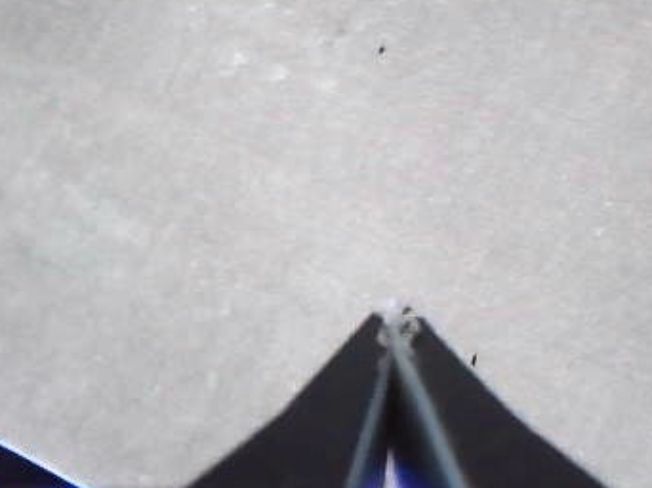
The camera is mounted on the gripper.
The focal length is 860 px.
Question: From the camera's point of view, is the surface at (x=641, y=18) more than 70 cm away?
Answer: Nope.

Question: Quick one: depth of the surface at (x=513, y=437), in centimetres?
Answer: 9.3 cm.

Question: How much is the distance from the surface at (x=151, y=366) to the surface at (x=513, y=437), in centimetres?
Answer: 36.0 cm.

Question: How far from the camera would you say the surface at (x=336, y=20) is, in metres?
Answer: 0.449 m.

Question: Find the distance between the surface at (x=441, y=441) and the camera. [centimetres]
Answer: 9.2 cm.

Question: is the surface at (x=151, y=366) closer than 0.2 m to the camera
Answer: Nope.

